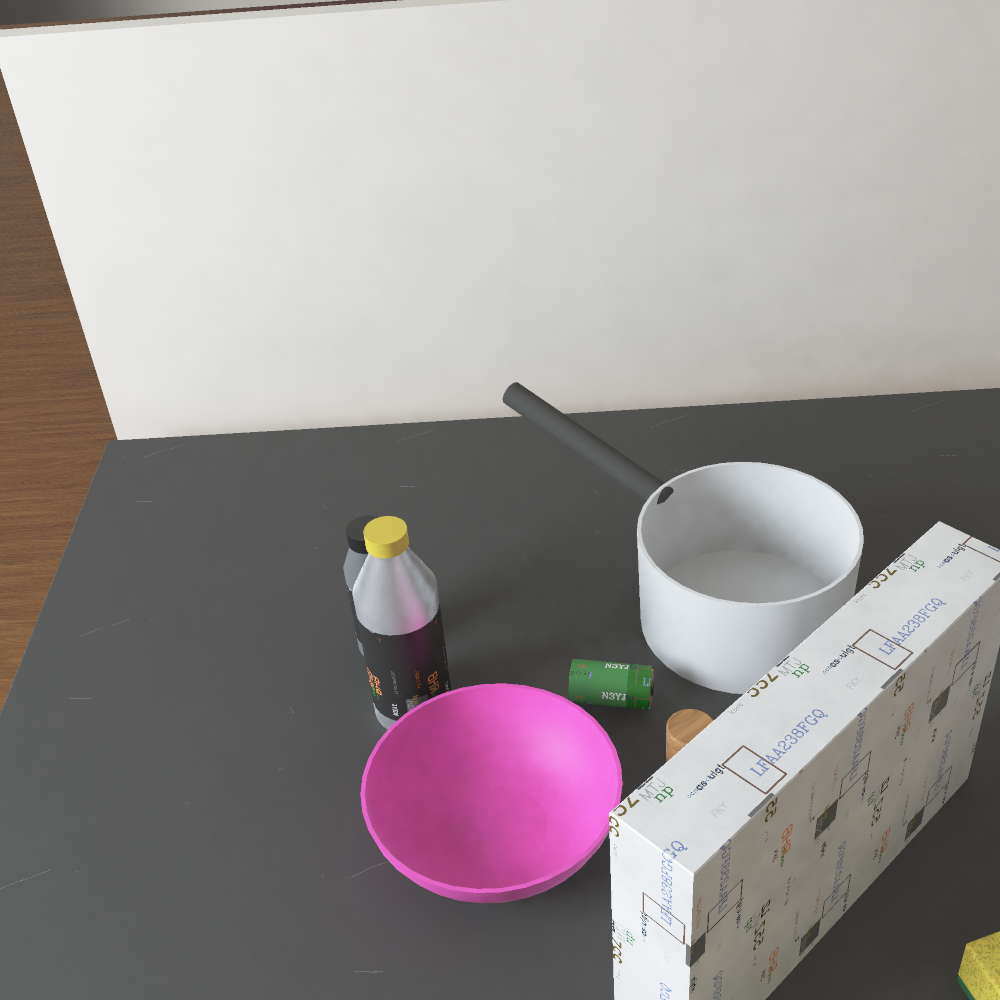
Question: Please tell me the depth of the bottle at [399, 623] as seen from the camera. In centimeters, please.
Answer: 90.7 cm

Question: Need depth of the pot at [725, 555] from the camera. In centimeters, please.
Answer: 110.6 cm

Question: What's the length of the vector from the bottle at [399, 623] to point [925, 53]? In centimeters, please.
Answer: 67.8 cm

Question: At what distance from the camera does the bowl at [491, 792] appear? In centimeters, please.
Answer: 92.7 cm

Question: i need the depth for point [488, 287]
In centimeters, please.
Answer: 126.2 cm

